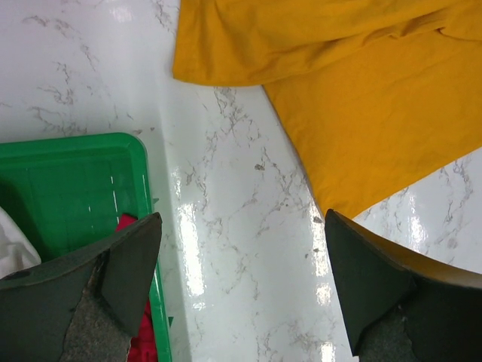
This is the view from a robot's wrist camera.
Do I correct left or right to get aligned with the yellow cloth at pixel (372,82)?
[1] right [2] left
1
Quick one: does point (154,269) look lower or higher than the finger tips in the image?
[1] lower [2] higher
1
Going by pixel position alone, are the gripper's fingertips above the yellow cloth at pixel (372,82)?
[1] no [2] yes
1
